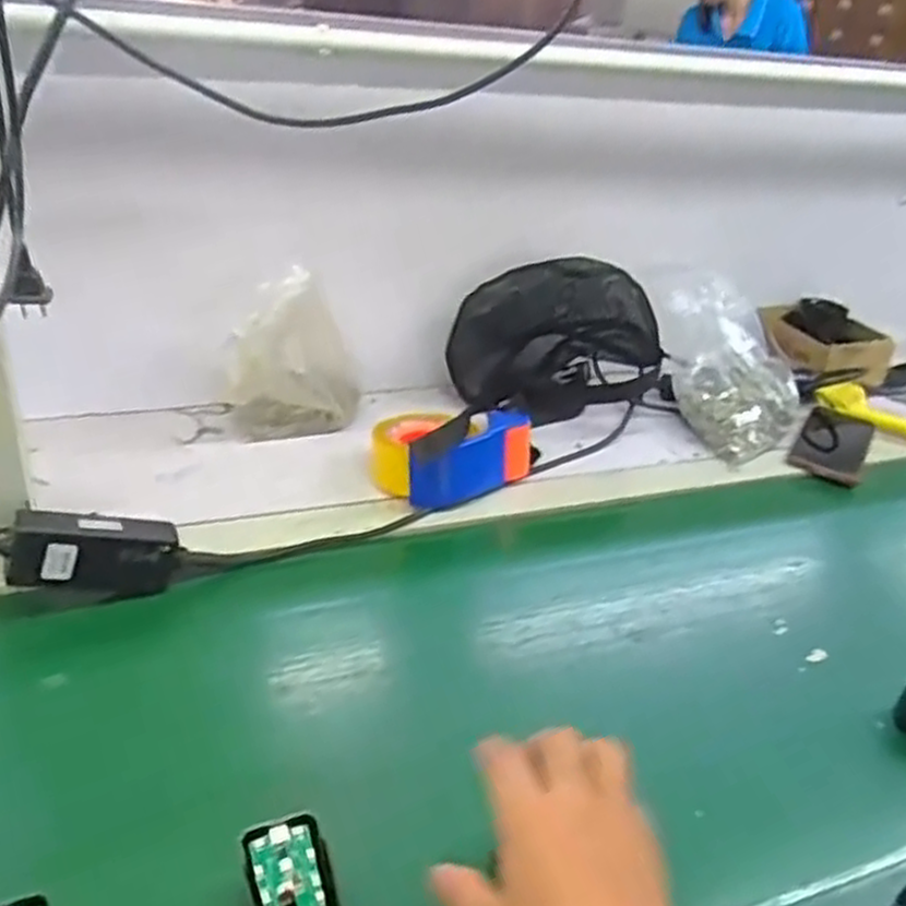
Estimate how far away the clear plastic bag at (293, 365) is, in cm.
86.1
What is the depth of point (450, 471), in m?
0.785
